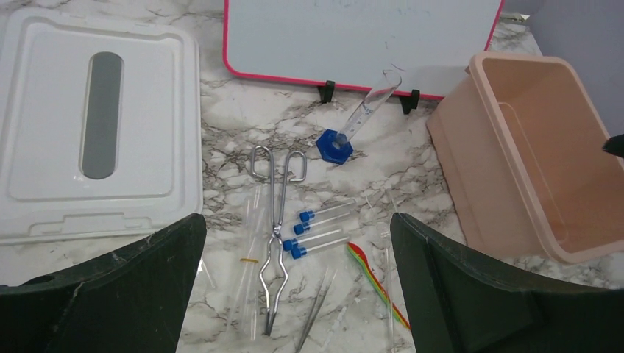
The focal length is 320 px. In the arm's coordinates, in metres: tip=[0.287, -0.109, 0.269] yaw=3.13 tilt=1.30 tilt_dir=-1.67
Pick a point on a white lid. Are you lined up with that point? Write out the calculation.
White lid: pixel (59, 205)
Spot straight below the gripper: (237, 279)
Error right in the picture ~ -0.189 m
Error up in the picture ~ 0.066 m
Picture right, in the arm's axes = (cos(yaw), sin(yaw)) = (cos(3.13), sin(3.13)) = (-1.000, 0.012)
Picture up, in the arm's axes = (-sin(yaw), cos(yaw)) = (-0.012, -1.000)
Move = error right * picture right + error up * picture up = -0.189 * (-1.000, 0.012) + 0.066 * (-0.012, -1.000) = (0.188, -0.068) m
Goal = tip + move = (0.287, -0.109) + (0.188, -0.068) = (0.475, -0.177) m
Length of the move = sqrt(0.188**2 + (-0.068)**2) = 0.200 m
Lined up (within 0.02 m)? 0.200 >= 0.02, so no
